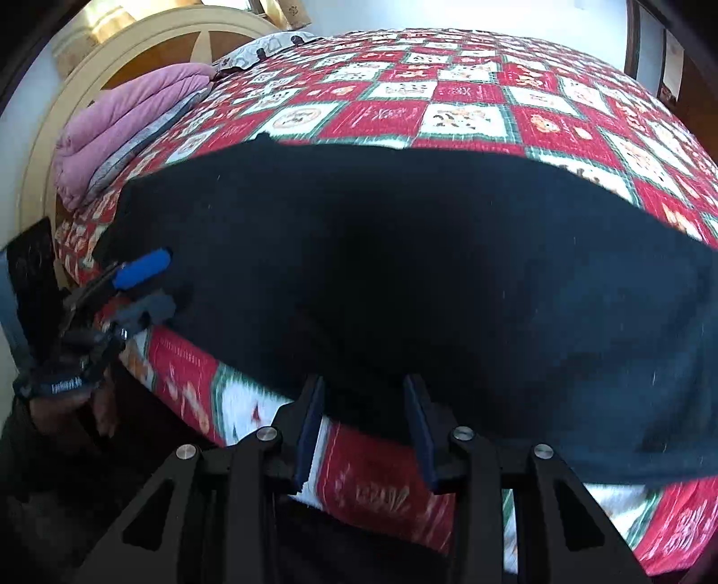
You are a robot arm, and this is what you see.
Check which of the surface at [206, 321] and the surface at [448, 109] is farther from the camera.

surface at [448, 109]

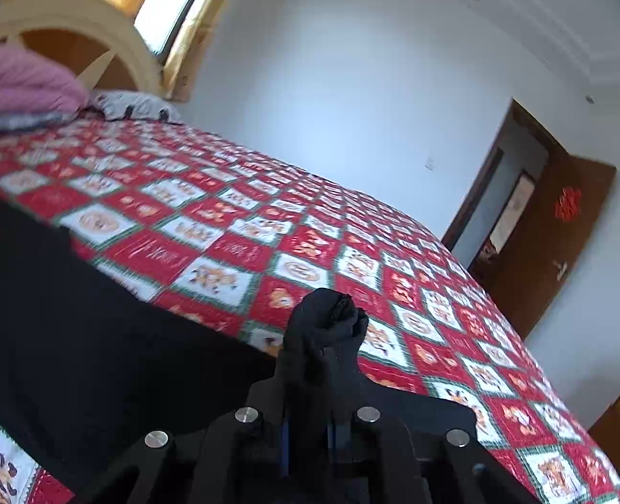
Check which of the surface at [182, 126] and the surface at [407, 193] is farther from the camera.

surface at [407, 193]

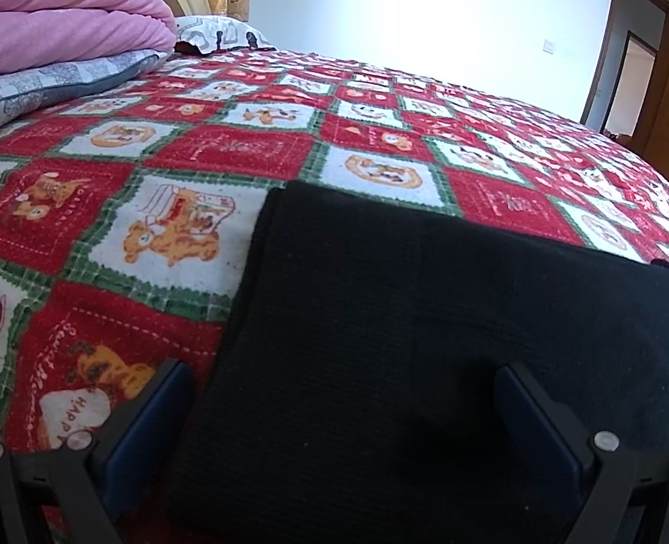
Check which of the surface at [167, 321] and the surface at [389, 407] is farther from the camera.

surface at [167, 321]

